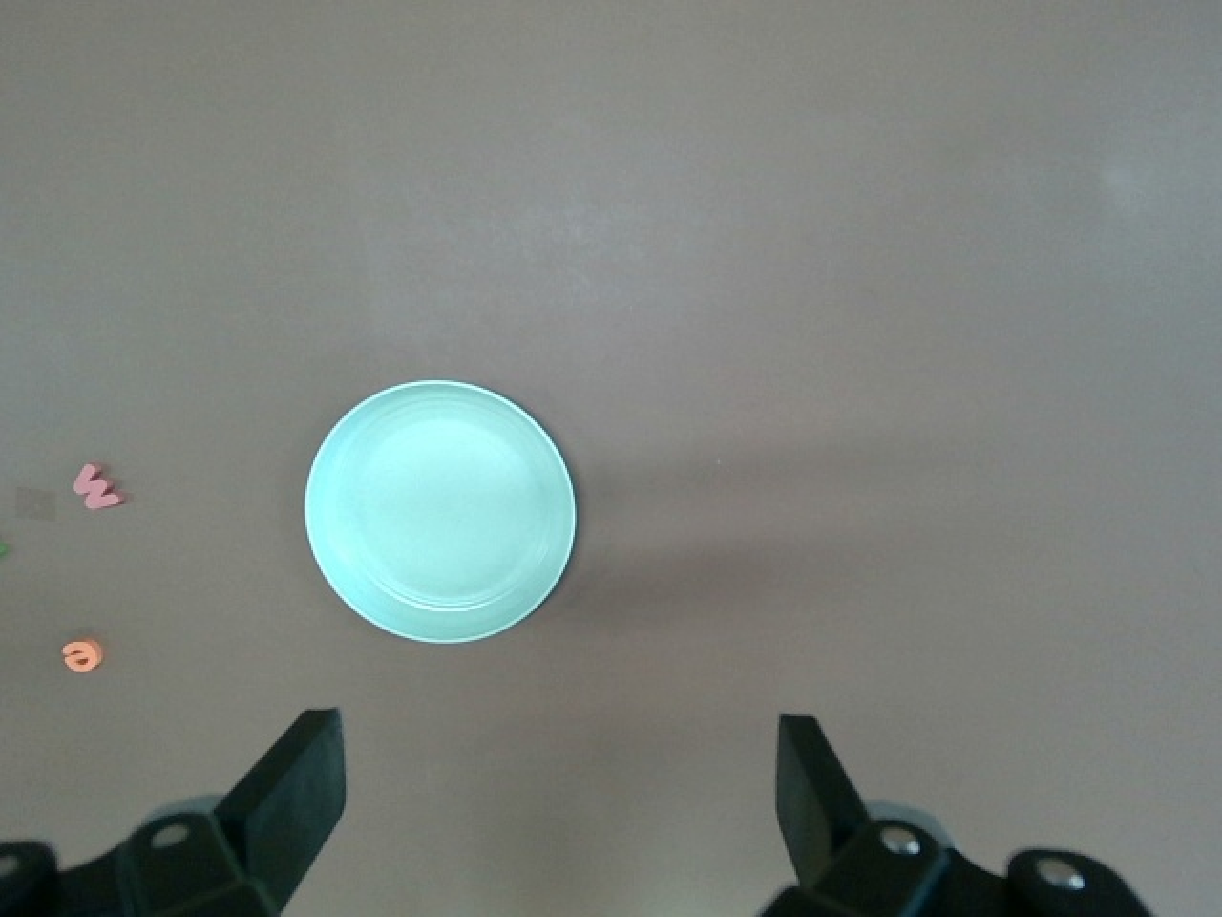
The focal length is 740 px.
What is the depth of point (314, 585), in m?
0.58
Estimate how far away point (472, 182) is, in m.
0.53
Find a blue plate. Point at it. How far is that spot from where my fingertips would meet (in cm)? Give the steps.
Where the fingertips would meet: pixel (567, 730), depth ≈ 16.4 cm
Blue plate: pixel (440, 491), depth ≈ 56.2 cm
Forward = object depth - fingertip depth = 56.2 - 16.4 = 39.8 cm
Right of the fingertips ≈ -12.3 cm
Down from the fingertips ≈ -3.7 cm
Distance = sqrt(forward^2 + right^2 + down^2) = sqrt(39.8^2 + (-12.3)^2 + (-3.7)^2) = 41.8 cm
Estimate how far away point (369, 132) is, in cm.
52.4
